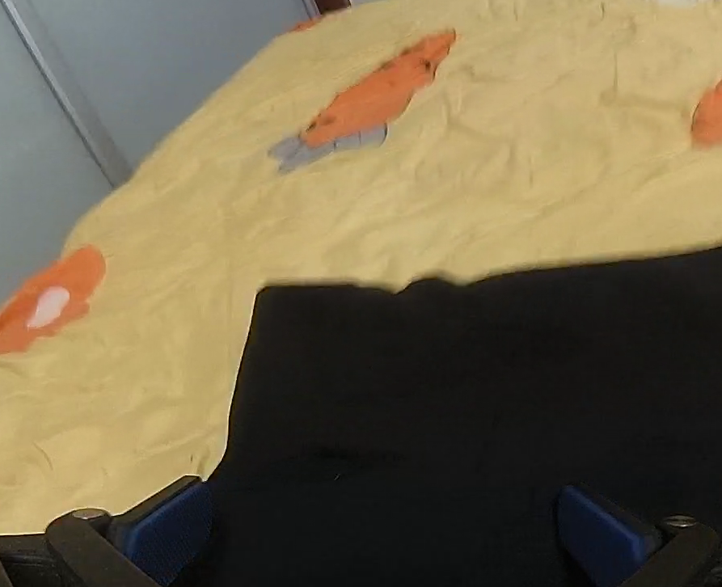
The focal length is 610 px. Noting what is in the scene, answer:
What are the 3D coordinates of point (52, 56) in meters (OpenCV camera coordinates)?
(-0.419, -0.328, 0.699)

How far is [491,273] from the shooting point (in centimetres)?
26.4

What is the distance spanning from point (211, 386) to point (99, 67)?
689mm

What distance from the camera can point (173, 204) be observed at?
0.457 meters

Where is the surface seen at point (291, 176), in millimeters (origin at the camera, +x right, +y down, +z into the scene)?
(-49, -82, 415)

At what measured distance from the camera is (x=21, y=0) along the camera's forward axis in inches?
25.34

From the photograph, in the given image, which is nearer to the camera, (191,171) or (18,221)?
(191,171)

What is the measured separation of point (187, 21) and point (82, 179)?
0.378 m

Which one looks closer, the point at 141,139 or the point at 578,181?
the point at 578,181

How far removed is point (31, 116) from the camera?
676 millimetres

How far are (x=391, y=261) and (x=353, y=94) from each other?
24.0 centimetres

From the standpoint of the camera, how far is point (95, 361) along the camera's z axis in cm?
33.4

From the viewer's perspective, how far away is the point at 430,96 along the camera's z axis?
1.428ft

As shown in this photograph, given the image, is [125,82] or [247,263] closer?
[247,263]

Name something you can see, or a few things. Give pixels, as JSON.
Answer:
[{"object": "black fabric pants", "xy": [601, 416]}]

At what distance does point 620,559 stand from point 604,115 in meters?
0.302

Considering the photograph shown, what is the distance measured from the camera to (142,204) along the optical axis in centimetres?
48.1

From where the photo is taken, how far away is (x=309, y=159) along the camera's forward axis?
1.393ft
